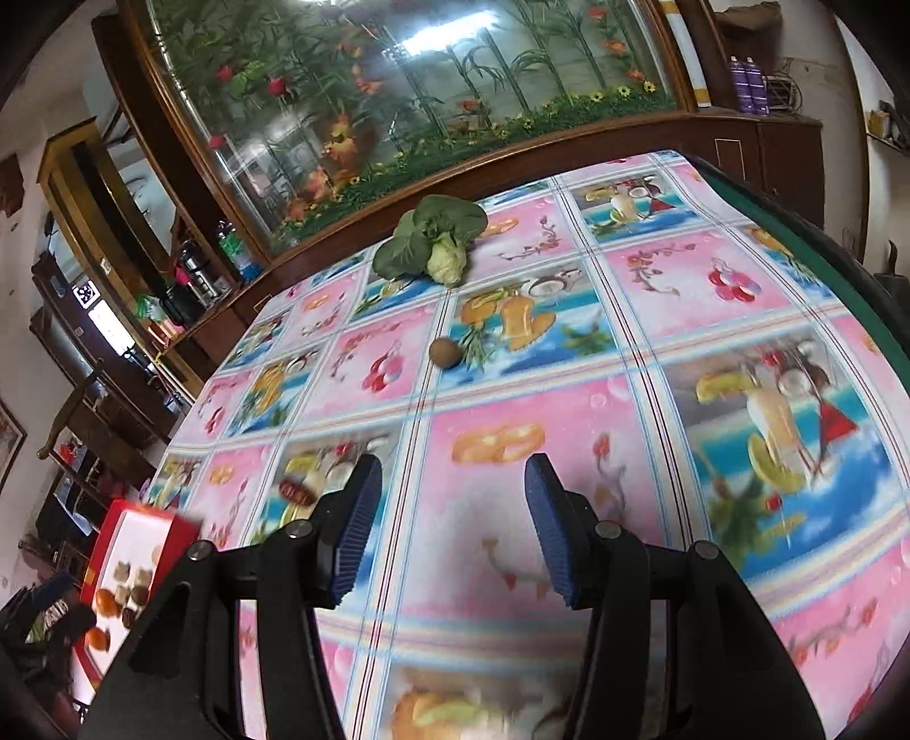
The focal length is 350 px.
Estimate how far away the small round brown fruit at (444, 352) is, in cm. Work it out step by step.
Physical size ≈ 2.4 cm
Edges: (429, 345), (461, 361)
Size in the image = √((461 − 429)² + (361 − 345)²) = 36 px
Depth = focal length × physical size ÷ size in the image = 350 × 2.4 ÷ 36 = 23.3 cm
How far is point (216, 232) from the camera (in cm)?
113.5
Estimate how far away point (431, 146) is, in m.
1.01
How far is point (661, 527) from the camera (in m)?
0.12
